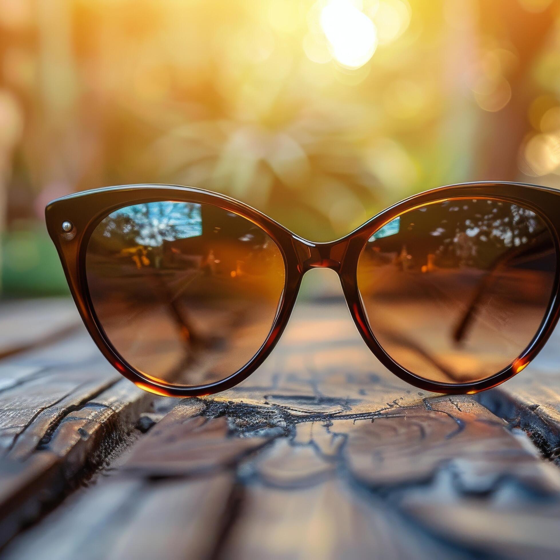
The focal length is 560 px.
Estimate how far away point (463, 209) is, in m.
0.157
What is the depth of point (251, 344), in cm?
15.4
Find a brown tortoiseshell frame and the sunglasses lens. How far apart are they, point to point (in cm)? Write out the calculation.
Brown tortoiseshell frame: at (315, 257), depth ≈ 15.7 cm
Sunglasses lens: at (183, 289), depth ≈ 15.6 cm
Offset across the image ≈ 3.8 cm
Depth offset = 15.7 − 15.6 = 0.1 cm
Distance = √(offset across the image² + depth offset²) = √(3.8² + 0.1²) = 3.8 cm
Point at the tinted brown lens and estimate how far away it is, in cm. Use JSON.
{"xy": [457, 287], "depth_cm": 16.1}
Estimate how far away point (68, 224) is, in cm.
15.1
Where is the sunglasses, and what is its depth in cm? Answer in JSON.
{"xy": [252, 271], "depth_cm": 15.9}
